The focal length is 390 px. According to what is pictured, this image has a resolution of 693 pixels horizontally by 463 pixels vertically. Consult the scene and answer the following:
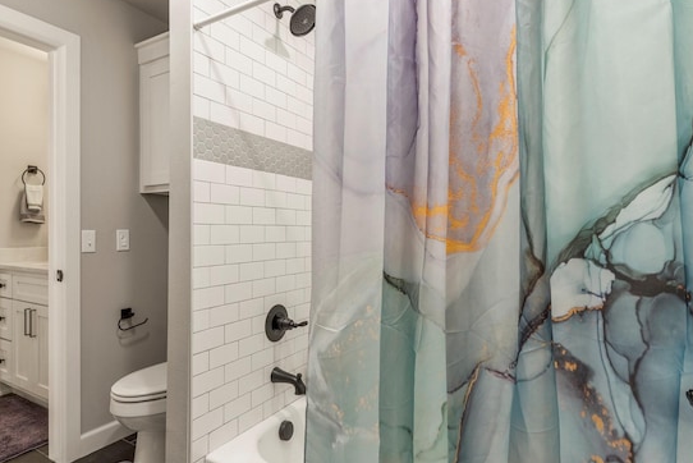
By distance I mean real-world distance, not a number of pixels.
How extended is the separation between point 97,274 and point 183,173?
1294 millimetres

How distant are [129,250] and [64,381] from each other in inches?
31.1

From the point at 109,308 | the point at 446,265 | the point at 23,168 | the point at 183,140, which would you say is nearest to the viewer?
the point at 446,265

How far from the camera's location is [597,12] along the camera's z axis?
2.34ft

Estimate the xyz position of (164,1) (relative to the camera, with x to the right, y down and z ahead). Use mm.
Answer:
(-1135, -1426, 2388)

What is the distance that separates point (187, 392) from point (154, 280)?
144 cm

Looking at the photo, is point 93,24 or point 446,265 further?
point 93,24

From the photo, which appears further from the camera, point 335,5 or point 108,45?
point 108,45

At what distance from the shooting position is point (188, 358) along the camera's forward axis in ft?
4.27

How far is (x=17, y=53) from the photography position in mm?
2962

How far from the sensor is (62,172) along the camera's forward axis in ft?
6.60

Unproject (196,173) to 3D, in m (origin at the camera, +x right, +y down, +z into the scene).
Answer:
(-0.52, -0.20, 1.32)

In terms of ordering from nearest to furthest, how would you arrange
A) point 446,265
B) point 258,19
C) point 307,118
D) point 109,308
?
point 446,265 < point 258,19 < point 307,118 < point 109,308

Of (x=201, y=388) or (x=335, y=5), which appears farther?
(x=201, y=388)

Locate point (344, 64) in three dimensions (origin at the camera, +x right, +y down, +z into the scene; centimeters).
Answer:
(-1, -40, 95)

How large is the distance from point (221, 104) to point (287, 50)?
1.72ft

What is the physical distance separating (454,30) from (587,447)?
2.73ft

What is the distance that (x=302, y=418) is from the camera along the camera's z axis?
1.75m

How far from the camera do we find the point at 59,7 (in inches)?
79.9

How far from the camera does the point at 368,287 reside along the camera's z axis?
907 millimetres

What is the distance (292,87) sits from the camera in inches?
70.8

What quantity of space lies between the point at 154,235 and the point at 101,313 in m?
0.57

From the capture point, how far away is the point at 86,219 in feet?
6.97
